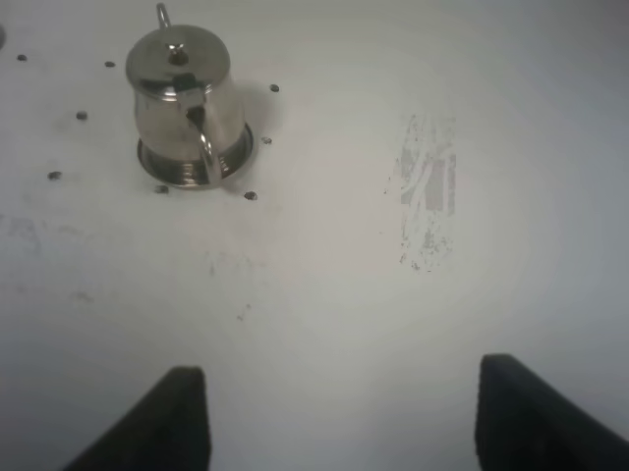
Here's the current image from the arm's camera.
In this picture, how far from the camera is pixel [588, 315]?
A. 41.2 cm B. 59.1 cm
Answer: A.
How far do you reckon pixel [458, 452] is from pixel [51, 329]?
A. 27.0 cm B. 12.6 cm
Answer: A.
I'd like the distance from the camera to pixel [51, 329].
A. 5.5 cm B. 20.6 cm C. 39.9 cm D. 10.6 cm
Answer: C.
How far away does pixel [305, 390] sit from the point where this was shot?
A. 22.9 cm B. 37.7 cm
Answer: B.
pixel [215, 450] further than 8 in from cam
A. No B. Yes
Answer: B.
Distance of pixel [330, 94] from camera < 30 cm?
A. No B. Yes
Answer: A.
